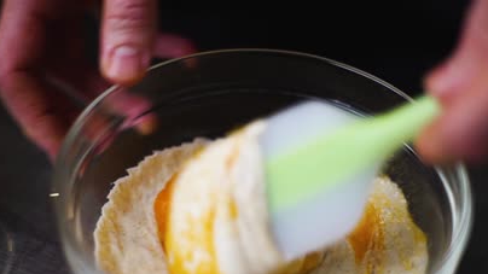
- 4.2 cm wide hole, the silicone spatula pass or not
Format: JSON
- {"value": false}
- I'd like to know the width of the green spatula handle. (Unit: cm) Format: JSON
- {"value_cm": 2.2}
